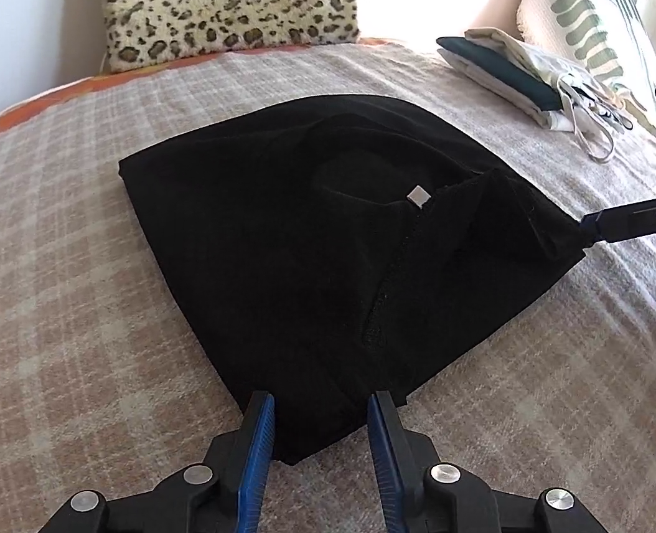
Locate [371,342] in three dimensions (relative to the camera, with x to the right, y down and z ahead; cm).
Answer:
(1.7, 2.9, 14.6)

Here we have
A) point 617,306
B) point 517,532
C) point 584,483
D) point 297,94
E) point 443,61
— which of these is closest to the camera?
point 517,532

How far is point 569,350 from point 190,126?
301mm

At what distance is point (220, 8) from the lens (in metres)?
0.406

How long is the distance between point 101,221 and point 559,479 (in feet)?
0.886

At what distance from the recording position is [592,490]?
0.382ft

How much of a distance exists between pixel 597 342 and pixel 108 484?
0.798 feet

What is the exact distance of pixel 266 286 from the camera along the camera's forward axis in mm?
163

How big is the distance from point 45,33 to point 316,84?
0.416 m

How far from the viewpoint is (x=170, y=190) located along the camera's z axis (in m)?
0.204

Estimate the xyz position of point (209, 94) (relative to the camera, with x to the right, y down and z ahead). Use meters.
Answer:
(-0.109, -0.163, 0.322)

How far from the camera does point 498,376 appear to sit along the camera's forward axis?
0.506 ft

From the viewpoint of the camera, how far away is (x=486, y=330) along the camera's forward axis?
6.43 inches

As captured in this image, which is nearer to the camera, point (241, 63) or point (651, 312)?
point (651, 312)

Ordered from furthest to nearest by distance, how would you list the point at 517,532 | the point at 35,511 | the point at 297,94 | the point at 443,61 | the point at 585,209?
the point at 443,61, the point at 297,94, the point at 585,209, the point at 35,511, the point at 517,532

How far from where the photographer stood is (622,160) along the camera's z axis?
0.368 m

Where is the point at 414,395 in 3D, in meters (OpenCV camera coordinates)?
(0.035, 0.052, 0.146)

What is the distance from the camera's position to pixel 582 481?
0.394 feet

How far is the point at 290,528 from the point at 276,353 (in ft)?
0.215

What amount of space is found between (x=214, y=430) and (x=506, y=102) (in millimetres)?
461

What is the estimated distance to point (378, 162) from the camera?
8.71 inches

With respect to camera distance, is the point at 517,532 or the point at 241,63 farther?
the point at 241,63

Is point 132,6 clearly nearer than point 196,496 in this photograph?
No
